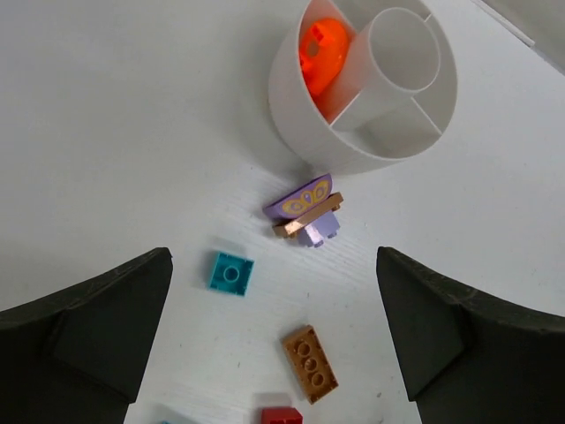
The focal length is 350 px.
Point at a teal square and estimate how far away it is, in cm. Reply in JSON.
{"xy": [230, 272], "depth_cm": 29.1}
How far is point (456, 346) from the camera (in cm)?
8.0
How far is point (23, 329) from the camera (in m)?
0.068
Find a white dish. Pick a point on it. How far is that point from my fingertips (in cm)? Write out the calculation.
Where the fingertips would meet: at (271, 254), depth ≈ 14.9 cm
White dish: at (296, 132), depth ≈ 27.9 cm
Ahead = object depth - fingertip depth = 27.9 - 14.9 = 13.0 cm
Right of the fingertips ≈ 1.5 cm
Down from the fingertips ≈ -8.4 cm
Total distance = sqrt(ahead^2 + right^2 + down^2) = sqrt(13.0^2 + 1.5^2 + (-8.4)^2) = 15.6 cm
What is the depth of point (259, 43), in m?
0.333
